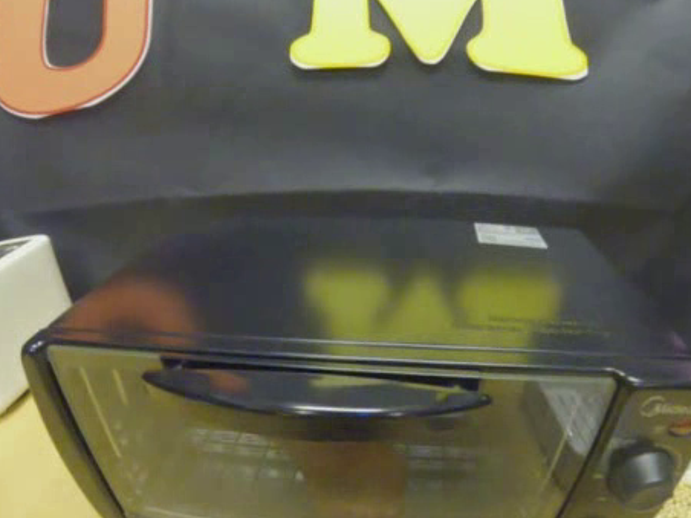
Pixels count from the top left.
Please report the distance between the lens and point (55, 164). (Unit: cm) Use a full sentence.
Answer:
Point (55, 164) sits 61.4 cm from the camera.
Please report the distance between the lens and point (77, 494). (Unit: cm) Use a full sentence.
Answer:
The distance between the lens and point (77, 494) is 33.1 cm.
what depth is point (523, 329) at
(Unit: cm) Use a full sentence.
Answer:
Looking through the camera, point (523, 329) is about 21.8 cm away.
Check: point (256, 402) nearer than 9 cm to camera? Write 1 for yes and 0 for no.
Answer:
0
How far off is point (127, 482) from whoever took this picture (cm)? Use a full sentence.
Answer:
Looking through the camera, point (127, 482) is about 24.7 cm away.
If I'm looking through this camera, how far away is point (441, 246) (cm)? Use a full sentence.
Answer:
The z-distance from the camera to point (441, 246) is 34.0 cm.
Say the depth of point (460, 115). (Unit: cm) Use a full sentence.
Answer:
In this image, the depth of point (460, 115) is roughly 57.2 cm.
